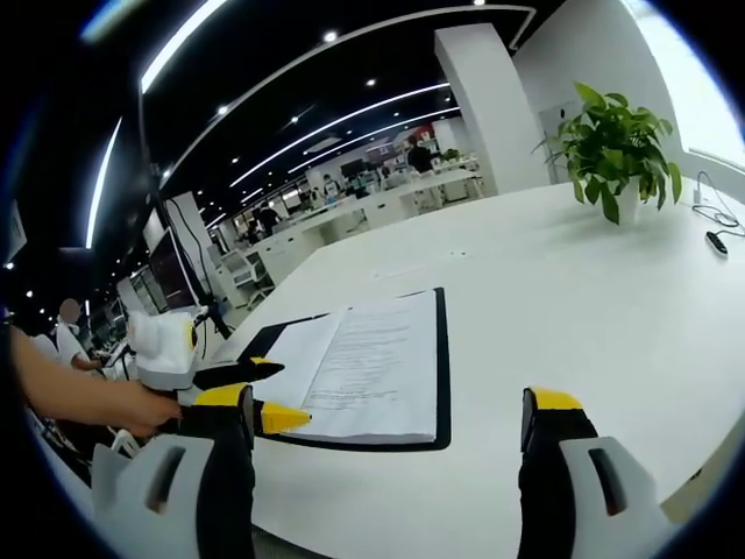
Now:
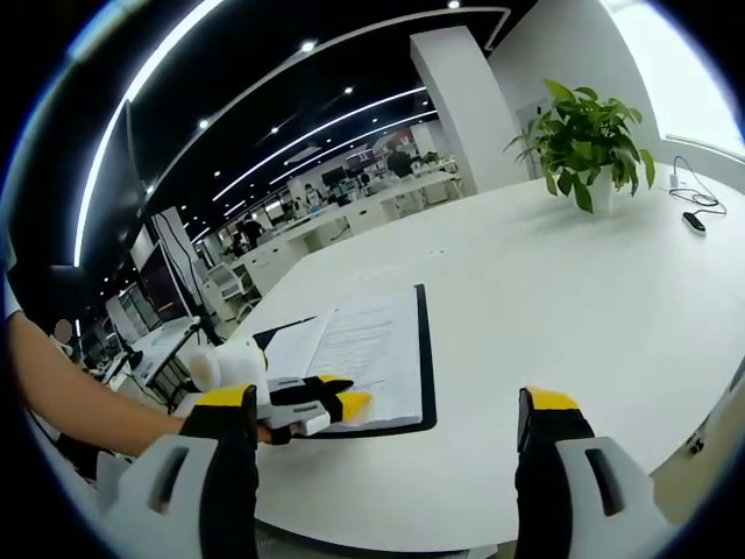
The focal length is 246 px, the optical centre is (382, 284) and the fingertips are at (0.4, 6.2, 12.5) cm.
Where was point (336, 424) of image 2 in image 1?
[344, 434]
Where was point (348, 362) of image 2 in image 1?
[360, 367]
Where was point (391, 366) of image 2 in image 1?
[405, 375]
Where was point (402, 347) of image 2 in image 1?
[418, 355]
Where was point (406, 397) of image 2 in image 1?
[420, 411]
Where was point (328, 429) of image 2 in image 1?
[335, 439]
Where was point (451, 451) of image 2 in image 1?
[463, 473]
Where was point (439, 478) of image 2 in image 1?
[449, 500]
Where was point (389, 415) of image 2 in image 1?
[400, 429]
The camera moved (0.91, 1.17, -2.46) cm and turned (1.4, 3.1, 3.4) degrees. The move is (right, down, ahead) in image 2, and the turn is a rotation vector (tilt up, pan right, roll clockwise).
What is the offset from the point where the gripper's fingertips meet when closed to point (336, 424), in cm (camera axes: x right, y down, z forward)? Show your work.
Match in image 1: (344, 434)
Lens distortion: too large to triangulate
Depth ≈ 25.8 cm
Right of the camera ≈ -5.4 cm
Down from the camera ≈ 16.8 cm
From the fingertips = (right, down, depth) - fingertips = (-5.4, 16.8, 25.8) - (0.4, 6.2, 12.5) = (-5.8, 10.6, 13.3) cm
Would the fingertips close on that exact spot? no
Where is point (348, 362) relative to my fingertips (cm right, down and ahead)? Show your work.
Match in image 1: (360, 367)
Lens distortion: small
Without the rotation = (360, 367) rotated by (-1.4, -3.1, -3.4) degrees = (351, 376)
Parallax in y = 376 - 362 = 14 px
Pixels from centre = 376 - 284 = 92 px
Depth = (focal length · move down - pixels from centre · move ahead) / parallax = (246 · 1.17 - 92 · (-2.46)) / 14 = (287.82 - (-226.32)) / 14 = 514.14 / 14 = 36.7 cm
Right of the camera ≈ -5.2 cm
Down from the camera ≈ 12.1 cm
From the fingertips = (right, down, depth) - fingertips = (-5.2, 12.1, 36.7) - (0.4, 6.2, 12.5) = (-5.6, 5.9, 24.2) cm
Would the fingertips close on that exact spot? no
